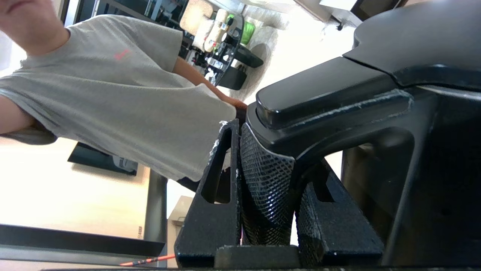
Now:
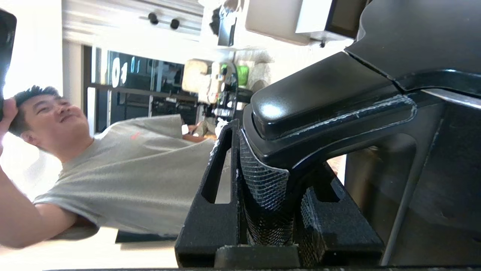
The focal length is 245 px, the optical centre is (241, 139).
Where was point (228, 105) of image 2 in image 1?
[224, 58]
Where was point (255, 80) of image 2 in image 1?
[258, 42]
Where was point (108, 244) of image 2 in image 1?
[60, 160]
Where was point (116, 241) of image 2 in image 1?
[69, 160]
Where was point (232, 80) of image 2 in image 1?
[235, 34]
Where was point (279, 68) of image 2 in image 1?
[288, 39]
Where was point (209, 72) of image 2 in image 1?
[212, 17]
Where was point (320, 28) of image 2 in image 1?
[346, 8]
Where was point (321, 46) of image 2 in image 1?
[338, 28]
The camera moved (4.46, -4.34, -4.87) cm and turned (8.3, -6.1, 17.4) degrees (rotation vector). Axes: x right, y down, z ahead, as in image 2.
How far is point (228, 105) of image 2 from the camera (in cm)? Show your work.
In image 1: (224, 58)
Lens distortion: small
Corrected for the turn = (224, 58) rotated by (-8.3, 6.1, -17.4) degrees = (233, 100)
Disparity in x = 233 - 228 = 5 px, too small to triangulate
Depth by eye ≈ 268.8 cm
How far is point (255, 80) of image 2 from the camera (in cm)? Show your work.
In image 1: (258, 42)
Lens distortion: small
Corrected for the turn = (258, 42) rotated by (-8.3, 6.1, -17.4) degrees = (259, 76)
Disparity in x = 259 - 255 = 4 px, too small to triangulate
Depth by eye ≈ 309.7 cm
